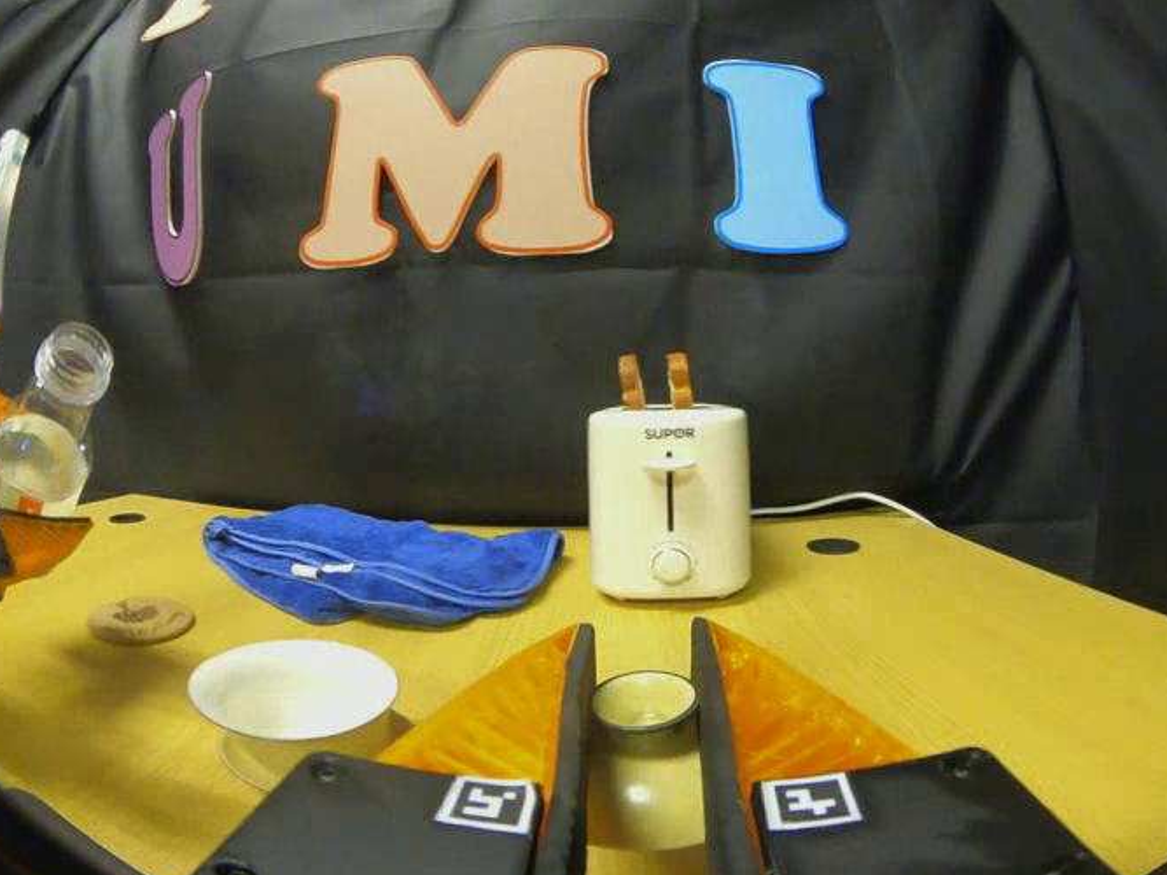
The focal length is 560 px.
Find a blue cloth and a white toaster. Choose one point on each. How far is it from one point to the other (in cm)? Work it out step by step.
Blue cloth: at (417, 578), depth ≈ 43.1 cm
White toaster: at (667, 455), depth ≈ 44.4 cm
Difference in the image plane ≈ 24.7 cm
Depth difference = 44.4 − 43.1 = 1.3 cm
Distance = √(difference in the image plane² + depth difference²) = √(24.7² + 1.3²) = 24.7 cm
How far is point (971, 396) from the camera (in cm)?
67.8
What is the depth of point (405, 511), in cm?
68.7
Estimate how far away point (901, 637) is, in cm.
34.2
